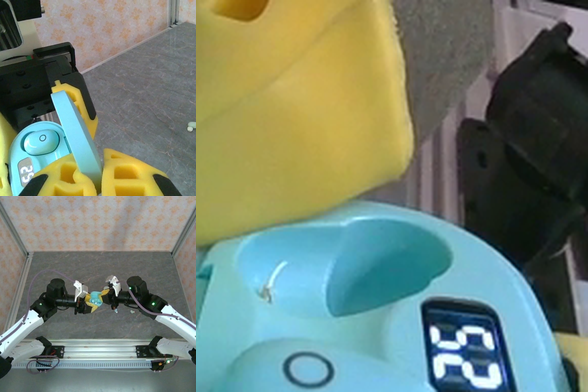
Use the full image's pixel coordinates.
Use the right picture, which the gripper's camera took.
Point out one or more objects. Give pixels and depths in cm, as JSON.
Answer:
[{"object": "lit number display", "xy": [469, 354], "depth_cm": 7.7}]

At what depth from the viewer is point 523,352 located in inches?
3.07

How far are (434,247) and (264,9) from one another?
0.109 ft

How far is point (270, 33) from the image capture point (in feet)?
0.248

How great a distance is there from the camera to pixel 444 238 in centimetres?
9.3

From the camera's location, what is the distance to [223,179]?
0.261 ft

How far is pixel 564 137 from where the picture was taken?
16.99 inches

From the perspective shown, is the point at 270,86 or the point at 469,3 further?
the point at 469,3

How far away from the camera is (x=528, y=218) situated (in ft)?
1.621

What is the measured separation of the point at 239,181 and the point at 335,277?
18mm

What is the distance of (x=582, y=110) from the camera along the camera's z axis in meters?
0.426

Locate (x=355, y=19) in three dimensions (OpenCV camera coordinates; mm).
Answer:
(-4, -17, 76)

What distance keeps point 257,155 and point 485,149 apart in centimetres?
49.9

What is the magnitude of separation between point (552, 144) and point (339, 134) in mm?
363

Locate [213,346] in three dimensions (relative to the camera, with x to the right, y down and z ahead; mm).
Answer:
(-16, 13, 72)

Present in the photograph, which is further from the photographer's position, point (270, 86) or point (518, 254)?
point (518, 254)

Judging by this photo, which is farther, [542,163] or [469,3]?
[542,163]

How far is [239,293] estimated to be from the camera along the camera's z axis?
7.8cm
